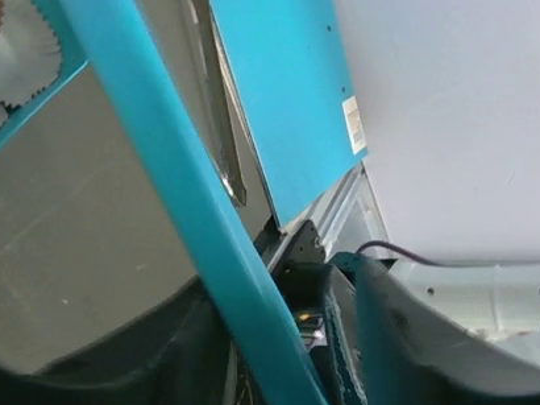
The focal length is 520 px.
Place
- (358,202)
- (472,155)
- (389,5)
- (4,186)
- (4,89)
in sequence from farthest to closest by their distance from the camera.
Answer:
(358,202) → (472,155) → (389,5) → (4,186) → (4,89)

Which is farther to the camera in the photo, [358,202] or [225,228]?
[358,202]

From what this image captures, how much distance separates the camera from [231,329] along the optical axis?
0.11 m

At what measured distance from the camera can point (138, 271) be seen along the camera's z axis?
446 mm

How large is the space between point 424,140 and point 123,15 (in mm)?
741

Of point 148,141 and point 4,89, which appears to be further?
point 4,89

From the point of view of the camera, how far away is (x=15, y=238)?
354mm

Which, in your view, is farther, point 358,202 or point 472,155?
point 358,202

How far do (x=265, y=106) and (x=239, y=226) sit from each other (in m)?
0.51

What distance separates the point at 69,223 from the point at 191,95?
18.9 centimetres

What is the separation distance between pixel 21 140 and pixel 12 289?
0.335 feet

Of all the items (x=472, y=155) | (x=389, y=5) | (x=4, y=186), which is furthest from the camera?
(x=472, y=155)

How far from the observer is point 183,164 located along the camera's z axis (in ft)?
0.34

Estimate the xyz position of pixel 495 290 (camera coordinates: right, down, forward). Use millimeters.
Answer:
(208, 81, 465)

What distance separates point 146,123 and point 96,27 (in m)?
0.02

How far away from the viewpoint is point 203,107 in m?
0.53

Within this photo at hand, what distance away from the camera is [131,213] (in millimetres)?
443

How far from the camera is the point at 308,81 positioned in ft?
2.21

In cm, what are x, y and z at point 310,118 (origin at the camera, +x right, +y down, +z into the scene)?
(5.3, -11.1, 67.5)

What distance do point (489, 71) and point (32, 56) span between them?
0.58 meters

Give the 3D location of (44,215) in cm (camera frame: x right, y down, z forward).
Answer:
(-16.2, 0.9, 37.4)

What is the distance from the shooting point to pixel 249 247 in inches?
4.47

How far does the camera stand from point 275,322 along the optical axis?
0.369ft
